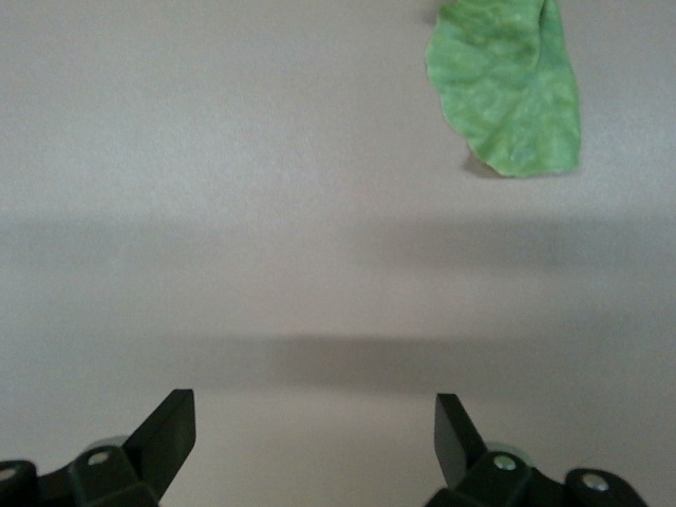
Estimate the distance between the camera and the lettuce at (x=508, y=88). Answer: approx. 8.6 inches
Q: distance between the lettuce at (x=508, y=88) and the spot at pixel (x=318, y=407)? Answer: approx. 8.5 inches
What depth would a depth sensor at the camera report for the spot at pixel (x=633, y=440)? Answer: approx. 9.7 inches
Which one is deeper in the image, the spot at pixel (x=32, y=385) or the spot at pixel (x=467, y=53)? Answer: the spot at pixel (x=32, y=385)
What's the depth of the spot at pixel (x=547, y=304) in this frame? Answer: approx. 9.4 inches
The spot at pixel (x=278, y=148) is how far from the camera? Answer: approx. 9.2 inches
what is distance between the spot at pixel (x=467, y=53) and the spot at pixel (x=405, y=382) Answer: approx. 7.5 inches
